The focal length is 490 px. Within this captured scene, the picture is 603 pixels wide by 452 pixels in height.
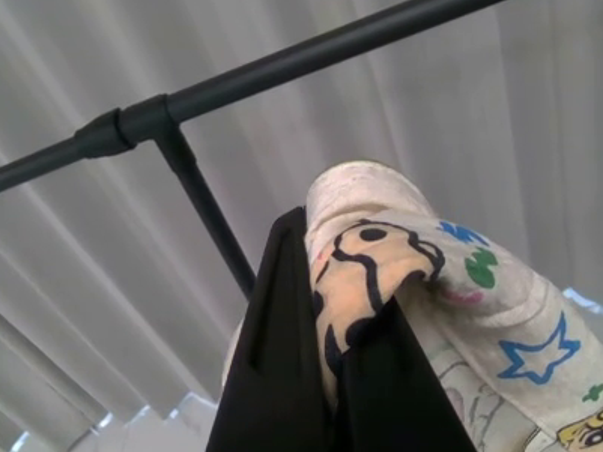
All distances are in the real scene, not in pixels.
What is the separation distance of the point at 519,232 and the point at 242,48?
785mm

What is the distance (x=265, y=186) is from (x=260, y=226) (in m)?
0.101

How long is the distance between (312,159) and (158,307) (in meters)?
0.615

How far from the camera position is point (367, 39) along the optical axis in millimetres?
347

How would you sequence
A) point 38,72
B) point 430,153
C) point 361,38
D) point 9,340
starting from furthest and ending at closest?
point 9,340
point 430,153
point 38,72
point 361,38

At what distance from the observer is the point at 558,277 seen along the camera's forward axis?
4.322 ft

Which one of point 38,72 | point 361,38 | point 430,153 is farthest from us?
point 430,153

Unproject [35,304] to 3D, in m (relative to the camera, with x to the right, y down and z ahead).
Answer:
(-0.723, 0.213, 1.271)

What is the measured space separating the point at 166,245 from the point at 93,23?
0.543 m

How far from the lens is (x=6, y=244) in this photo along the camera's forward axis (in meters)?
1.151

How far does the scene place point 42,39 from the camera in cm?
88.5

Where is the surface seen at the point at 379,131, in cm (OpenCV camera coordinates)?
(16.3, -19.9, 104.8)

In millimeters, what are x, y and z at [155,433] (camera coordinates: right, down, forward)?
(-466, 664, 1509)

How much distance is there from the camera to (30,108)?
38.13 inches

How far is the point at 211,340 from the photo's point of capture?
145.2 cm

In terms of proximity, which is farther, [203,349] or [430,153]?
[203,349]

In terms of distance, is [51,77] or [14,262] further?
[14,262]

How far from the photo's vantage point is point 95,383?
147.3 centimetres

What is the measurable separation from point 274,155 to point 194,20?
317mm

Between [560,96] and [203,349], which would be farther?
[203,349]

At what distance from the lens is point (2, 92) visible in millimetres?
940

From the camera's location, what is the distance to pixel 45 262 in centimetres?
119.9

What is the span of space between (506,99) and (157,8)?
703mm
